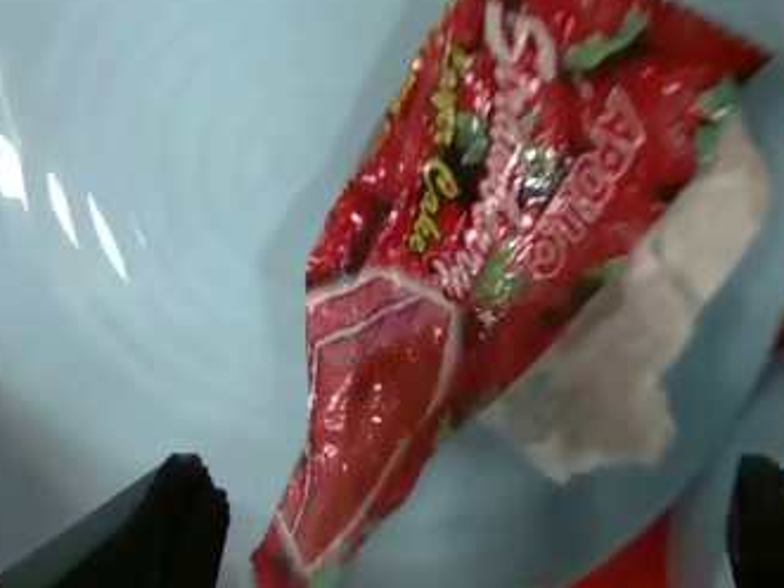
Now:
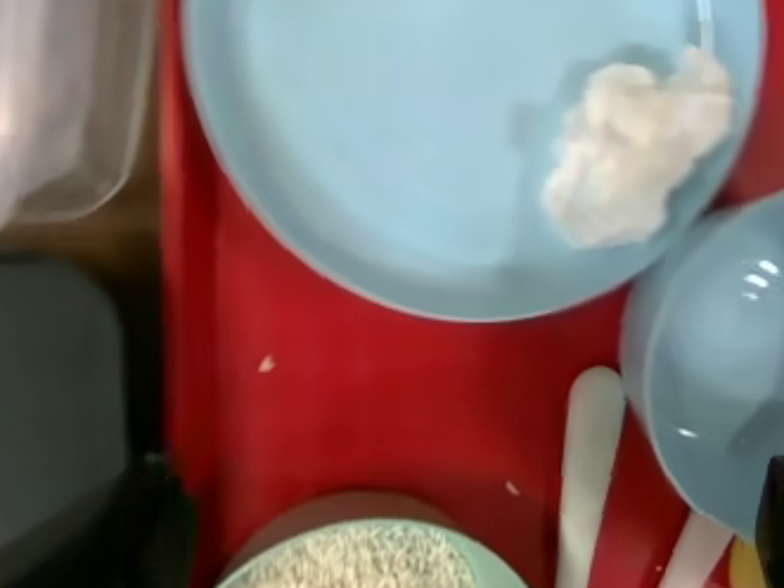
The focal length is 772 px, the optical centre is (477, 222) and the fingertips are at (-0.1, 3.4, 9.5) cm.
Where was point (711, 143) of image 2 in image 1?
[727, 271]
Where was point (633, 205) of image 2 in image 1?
[609, 408]
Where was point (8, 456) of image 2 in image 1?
out of view
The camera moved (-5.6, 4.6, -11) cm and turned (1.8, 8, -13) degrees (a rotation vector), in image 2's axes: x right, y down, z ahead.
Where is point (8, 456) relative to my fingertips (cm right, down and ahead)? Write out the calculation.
In image 1: out of view, so can't triangulate
Depth ≈ 24.2 cm
Right of the camera ≈ -14.9 cm
Down from the camera ≈ 7.4 cm
Offset = (right, down, depth) − fingertips = (-14.9, 7.4, 24.2) − (-0.1, 3.4, 9.5) = (-14.8, 4.0, 14.7) cm
Would closing now pinch that exact spot? no
